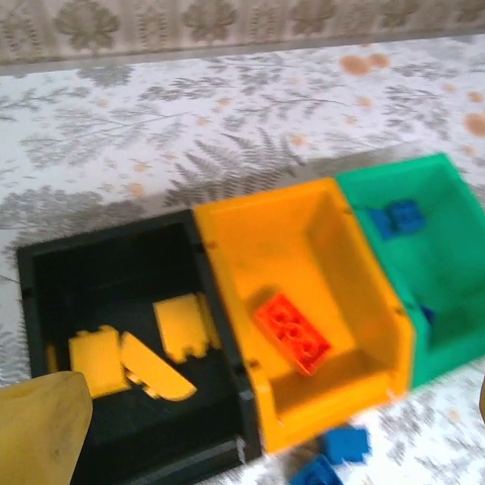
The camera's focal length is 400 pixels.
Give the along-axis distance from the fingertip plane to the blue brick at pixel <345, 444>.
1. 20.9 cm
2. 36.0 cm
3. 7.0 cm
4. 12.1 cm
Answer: 4. 12.1 cm
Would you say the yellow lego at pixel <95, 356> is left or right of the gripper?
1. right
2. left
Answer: 2. left
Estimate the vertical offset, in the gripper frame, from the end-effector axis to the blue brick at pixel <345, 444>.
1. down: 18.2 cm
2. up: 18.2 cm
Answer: 1. down: 18.2 cm
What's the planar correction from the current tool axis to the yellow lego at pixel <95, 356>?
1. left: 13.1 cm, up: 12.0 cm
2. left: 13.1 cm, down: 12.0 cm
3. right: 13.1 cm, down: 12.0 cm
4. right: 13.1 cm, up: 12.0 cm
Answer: 2. left: 13.1 cm, down: 12.0 cm
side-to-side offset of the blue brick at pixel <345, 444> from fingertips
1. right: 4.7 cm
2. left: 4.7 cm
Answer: 1. right: 4.7 cm
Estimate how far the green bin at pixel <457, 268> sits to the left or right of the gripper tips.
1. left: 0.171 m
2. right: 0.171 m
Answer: 2. right: 0.171 m
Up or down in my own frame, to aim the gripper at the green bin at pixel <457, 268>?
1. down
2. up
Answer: 1. down
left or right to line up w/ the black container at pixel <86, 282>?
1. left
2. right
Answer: 1. left
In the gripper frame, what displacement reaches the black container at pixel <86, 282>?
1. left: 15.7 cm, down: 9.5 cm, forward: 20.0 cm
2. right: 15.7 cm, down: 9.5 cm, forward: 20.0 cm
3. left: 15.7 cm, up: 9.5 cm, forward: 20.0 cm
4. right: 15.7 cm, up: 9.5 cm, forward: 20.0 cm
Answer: 1. left: 15.7 cm, down: 9.5 cm, forward: 20.0 cm
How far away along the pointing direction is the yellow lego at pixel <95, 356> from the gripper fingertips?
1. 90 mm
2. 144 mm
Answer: 2. 144 mm
